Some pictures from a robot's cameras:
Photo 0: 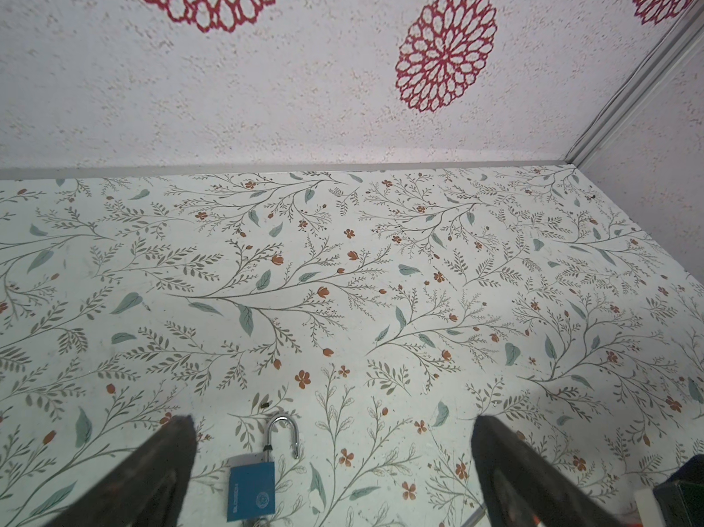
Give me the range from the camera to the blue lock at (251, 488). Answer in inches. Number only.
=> 9
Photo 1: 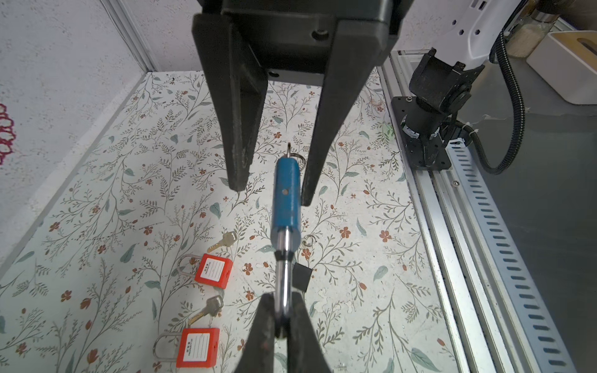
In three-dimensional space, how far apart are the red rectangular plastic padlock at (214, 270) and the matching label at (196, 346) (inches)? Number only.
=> 3
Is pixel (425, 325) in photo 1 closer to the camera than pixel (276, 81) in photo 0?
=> Yes.
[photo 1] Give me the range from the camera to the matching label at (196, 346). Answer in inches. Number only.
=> 11
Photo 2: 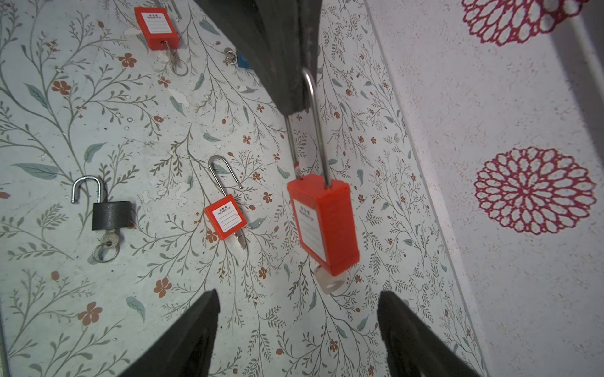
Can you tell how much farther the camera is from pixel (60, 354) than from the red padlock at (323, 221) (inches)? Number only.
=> 4
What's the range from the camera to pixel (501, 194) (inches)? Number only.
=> 18
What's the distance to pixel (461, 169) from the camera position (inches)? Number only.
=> 21
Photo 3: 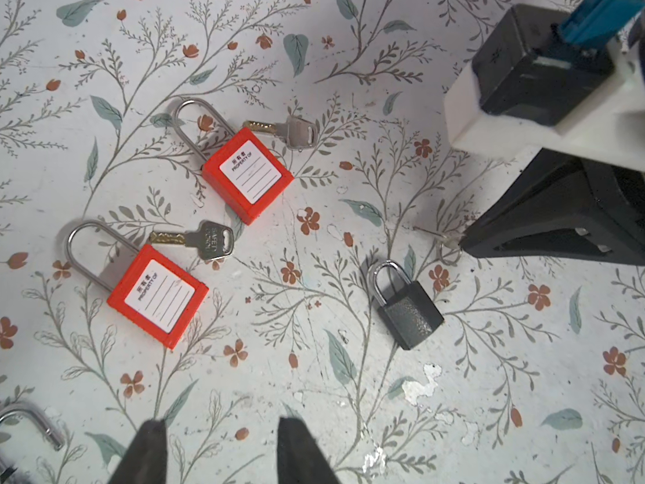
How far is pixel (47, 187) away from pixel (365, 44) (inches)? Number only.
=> 10
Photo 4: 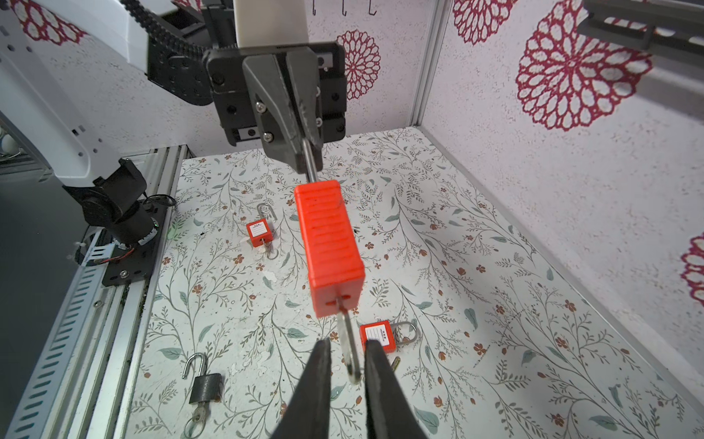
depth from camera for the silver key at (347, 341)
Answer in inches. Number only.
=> 4
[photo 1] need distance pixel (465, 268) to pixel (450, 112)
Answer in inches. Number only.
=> 10
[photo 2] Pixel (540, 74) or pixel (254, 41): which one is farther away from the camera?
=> pixel (540, 74)
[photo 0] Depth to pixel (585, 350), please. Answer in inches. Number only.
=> 17
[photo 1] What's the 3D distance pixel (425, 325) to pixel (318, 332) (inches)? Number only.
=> 6
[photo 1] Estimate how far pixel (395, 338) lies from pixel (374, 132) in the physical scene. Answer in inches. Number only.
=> 14
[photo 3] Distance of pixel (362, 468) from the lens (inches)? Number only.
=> 10
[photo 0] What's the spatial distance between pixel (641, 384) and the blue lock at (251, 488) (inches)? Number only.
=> 19
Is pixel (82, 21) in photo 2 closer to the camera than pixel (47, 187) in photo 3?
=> No.
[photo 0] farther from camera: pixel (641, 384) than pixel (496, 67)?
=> No.
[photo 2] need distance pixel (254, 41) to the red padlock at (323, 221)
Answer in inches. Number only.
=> 4
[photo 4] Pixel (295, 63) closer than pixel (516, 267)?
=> Yes.
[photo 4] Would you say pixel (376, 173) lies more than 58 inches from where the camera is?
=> No.
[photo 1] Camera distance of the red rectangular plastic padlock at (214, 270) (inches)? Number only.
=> 12
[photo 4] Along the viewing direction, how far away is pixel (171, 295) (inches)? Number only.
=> 16
